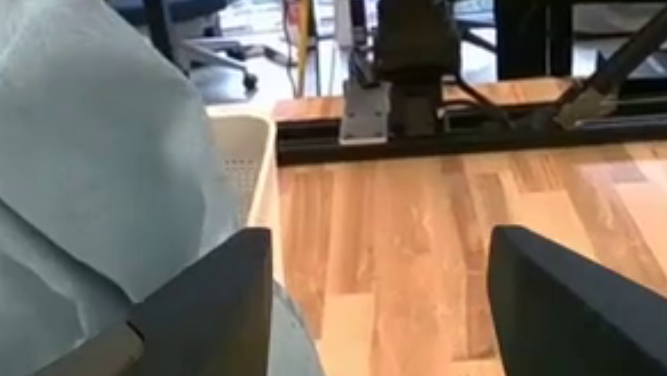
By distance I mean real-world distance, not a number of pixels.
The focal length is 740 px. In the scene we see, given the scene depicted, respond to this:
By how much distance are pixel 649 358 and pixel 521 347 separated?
1.08 inches

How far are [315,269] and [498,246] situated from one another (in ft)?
1.779

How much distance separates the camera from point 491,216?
68.1 centimetres

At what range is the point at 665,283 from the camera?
1.903 feet

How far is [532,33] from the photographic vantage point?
1.052 metres

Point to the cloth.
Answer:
(51, 177)

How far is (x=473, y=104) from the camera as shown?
2.716ft

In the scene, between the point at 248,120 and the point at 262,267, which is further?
the point at 248,120

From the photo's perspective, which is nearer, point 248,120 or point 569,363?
point 569,363

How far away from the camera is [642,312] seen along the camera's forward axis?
78mm

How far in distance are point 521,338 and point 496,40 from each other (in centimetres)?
102.9

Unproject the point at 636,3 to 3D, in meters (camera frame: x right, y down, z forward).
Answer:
(0.409, -0.252, 1.010)

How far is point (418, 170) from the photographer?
0.765m

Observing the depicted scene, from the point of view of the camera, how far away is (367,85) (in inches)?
35.48

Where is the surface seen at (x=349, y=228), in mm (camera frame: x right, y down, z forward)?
(13, 36, 691)

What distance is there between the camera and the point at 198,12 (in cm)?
276.1

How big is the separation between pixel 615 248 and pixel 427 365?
20.3cm
